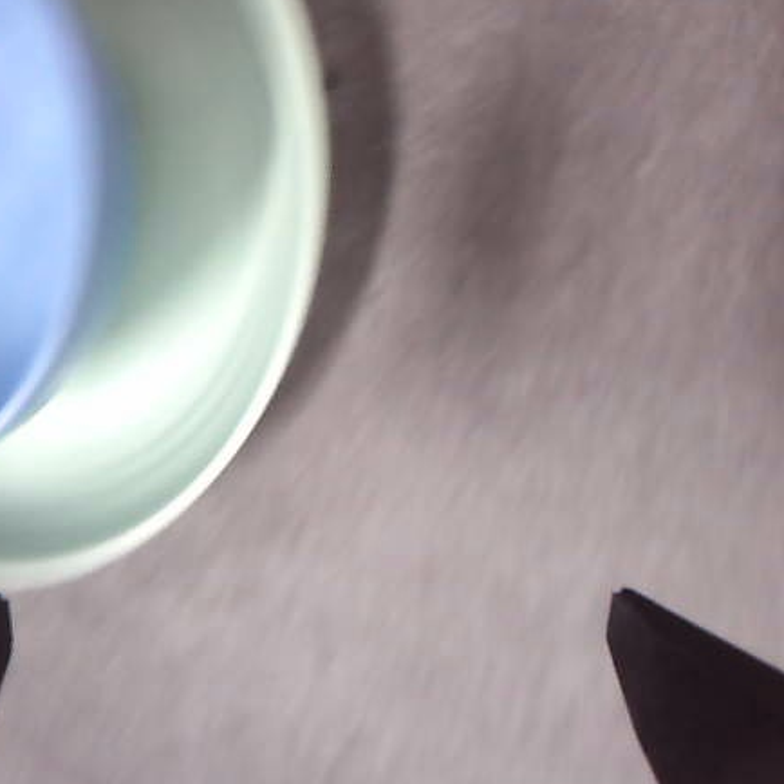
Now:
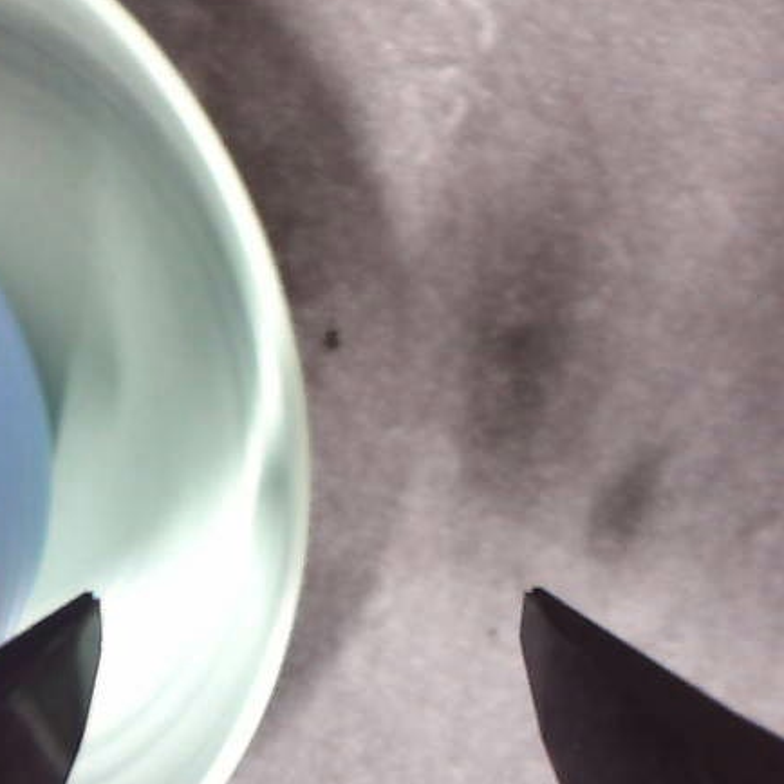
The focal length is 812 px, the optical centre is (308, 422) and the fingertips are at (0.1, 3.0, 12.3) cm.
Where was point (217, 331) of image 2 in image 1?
[251, 100]
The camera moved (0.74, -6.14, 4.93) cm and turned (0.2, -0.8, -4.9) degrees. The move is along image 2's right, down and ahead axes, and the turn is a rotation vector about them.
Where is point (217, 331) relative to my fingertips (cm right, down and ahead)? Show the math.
Same point in image 1: (251, 100)
Lens distortion: small
Corrected for the turn = (251, 100) rotated by (-0.2, 0.8, 4.9) degrees = (290, 100)
Shift in y = 100 - 331 = -231 px
Pixels from centre = 100 - 422 = -322 px
Depth = (focal length · move down - pixels from centre · move ahead) / shift = (812 · (-6.14) - (-322) · 4.93) / (-231) = (-4985.68 - (-1587.46)) / (-231) = -3398.22 / (-231) = 14.7 cm
Right of the camera = (x - centre x) · depth / focal length = (217 - 308) · 14.7 / 812 = -1.6 cm
Down from the camera = (y - centre y) · depth / focal length = (331 - 422) · 14.7 / 812 = -1.6 cm
From the fingertips = (right, down, depth) - fingertips = (-1.6, -1.6, 14.7) - (0.1, 3.0, 12.3) = (-1.7, -4.6, 2.4) cm
Would closing now pinch that exact spot? no
